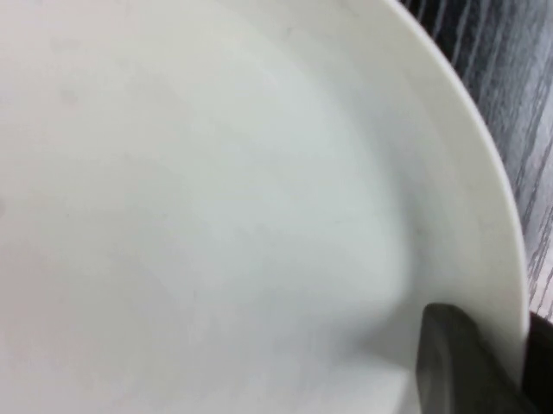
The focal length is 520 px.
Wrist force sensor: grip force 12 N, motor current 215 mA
<question>What's the z-distance of the plate at (217, 198) from the camera? [cm]</question>
<answer>~11.4 centimetres</answer>
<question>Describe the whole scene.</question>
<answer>A white, plate-like dish with a raised rim fills most of the close-up view. A dark, streaky surface shows at the right, and a black object that is probably part of the gripper sits at the lower right.</answer>
<question>how far is the spot at (149, 140) from the plate at (217, 198) in real life
[cm]</question>
<answer>~1.9 centimetres</answer>
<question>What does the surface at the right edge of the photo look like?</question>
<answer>It is a dark surface with a streaky, wood-like grain.</answer>
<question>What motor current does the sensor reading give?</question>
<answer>The motor current is 215 mA.</answer>
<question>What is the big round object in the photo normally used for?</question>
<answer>Serving or holding food</answer>
<question>Compared to the spot at (466, 378), how much farther from the lens is the spot at (296, 184)? [cm]</question>
<answer>~3.1 centimetres</answer>
